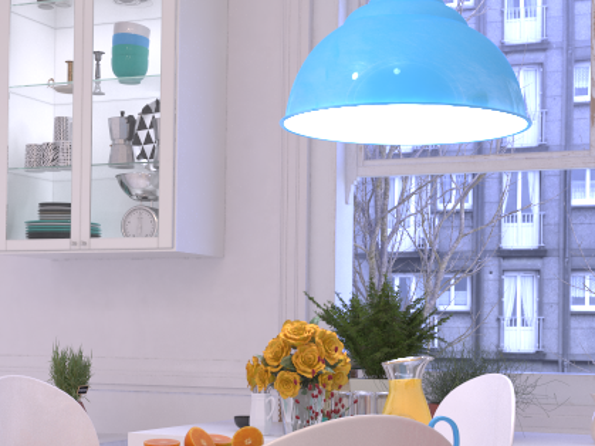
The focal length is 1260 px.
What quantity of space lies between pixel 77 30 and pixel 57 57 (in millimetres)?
131

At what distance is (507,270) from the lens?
312 inches

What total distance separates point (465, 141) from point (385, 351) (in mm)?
1112

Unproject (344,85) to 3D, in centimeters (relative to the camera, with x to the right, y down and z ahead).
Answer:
(10, -28, 265)

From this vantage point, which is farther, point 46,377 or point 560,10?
point 46,377

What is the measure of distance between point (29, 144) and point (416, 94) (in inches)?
105

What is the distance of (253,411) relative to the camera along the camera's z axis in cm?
392

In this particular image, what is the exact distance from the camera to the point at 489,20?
4.79m

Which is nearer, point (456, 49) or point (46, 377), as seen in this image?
point (456, 49)

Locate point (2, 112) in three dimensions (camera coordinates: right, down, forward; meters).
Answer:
(-1.16, -0.43, 5.01)

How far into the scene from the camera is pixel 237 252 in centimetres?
497

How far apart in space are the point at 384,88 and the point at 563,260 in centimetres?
541

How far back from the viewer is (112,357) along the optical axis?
5169 mm

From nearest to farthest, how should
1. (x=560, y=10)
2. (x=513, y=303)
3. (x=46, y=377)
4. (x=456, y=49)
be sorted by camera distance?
1. (x=456, y=49)
2. (x=560, y=10)
3. (x=46, y=377)
4. (x=513, y=303)

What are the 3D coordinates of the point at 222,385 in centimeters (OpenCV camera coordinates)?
(-30, 64, 493)

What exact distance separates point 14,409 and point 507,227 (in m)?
5.64

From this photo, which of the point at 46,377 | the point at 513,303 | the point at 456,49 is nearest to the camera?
the point at 456,49

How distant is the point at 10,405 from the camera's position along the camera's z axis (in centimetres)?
266

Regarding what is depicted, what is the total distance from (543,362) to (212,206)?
354 cm

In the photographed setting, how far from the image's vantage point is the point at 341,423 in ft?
4.92

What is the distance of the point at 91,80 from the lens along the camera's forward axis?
15.9 feet

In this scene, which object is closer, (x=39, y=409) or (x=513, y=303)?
(x=39, y=409)

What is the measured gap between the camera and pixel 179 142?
4.70 meters
